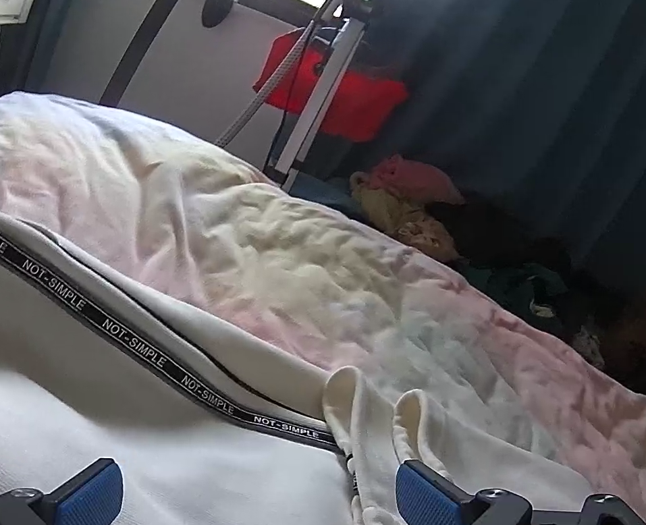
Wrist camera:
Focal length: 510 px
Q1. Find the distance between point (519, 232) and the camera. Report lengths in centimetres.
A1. Maybe 146.2 centimetres.

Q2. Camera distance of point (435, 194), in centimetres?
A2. Somewhere near 150.5 centimetres.

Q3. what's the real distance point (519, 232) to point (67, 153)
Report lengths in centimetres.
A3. 134.5 centimetres

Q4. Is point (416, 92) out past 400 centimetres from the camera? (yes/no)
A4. No.

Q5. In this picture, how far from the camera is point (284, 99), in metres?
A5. 1.295 metres, roughly.

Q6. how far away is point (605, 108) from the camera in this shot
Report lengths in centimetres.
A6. Point (605, 108) sits about 157.5 centimetres away.

